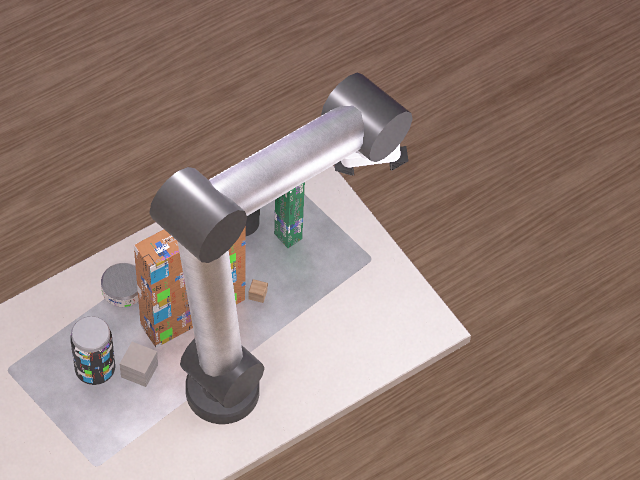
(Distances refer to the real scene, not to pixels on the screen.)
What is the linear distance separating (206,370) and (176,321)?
7.48 inches

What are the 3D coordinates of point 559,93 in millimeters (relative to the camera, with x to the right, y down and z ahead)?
(628, -384, 5170)

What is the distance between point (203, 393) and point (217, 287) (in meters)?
0.443

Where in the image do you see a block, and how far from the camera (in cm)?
(258,291), 381.4 cm

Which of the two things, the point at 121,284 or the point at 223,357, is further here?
the point at 121,284

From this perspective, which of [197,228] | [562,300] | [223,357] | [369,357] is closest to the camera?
[197,228]

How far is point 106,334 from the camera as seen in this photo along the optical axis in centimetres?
362.9

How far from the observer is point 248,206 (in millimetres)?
3175

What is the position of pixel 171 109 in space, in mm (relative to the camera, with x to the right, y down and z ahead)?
(-384, -338, 5100)

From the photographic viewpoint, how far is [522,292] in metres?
4.833

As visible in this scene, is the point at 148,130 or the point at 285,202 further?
the point at 148,130

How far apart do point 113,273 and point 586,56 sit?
74.18 inches

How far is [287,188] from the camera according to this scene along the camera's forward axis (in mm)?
3230

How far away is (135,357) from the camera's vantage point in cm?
370.1

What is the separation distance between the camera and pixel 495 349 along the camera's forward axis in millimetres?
4743

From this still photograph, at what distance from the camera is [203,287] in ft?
10.784

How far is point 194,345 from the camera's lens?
3610mm

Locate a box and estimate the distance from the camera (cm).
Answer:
(290, 216), 381.3 cm

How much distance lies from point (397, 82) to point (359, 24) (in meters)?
0.216
